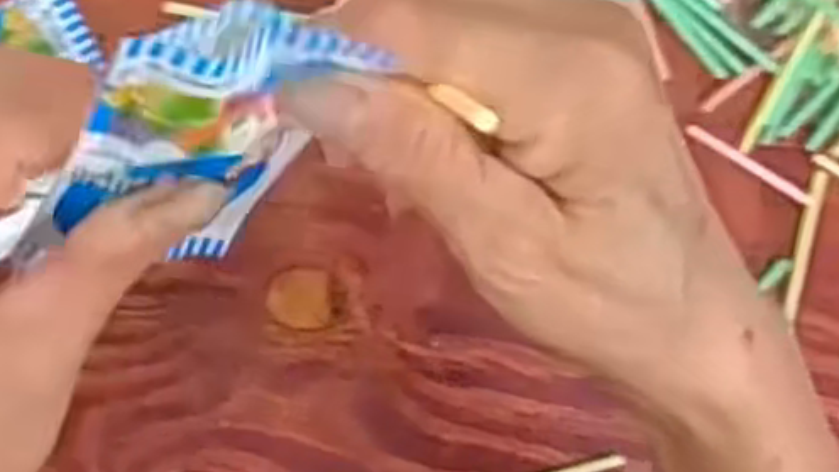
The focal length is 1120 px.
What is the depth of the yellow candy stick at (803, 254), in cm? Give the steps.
Opposite edges: (821, 170), (787, 319)
Physical size ≈ 6.0 cm
Size in the image = √((821 − 787)² + (319 − 170)²) = 153 px
Distance from the camera = focal length × physical size ÷ size in the image = 1120 × 6.0 ÷ 153 = 43.9 cm
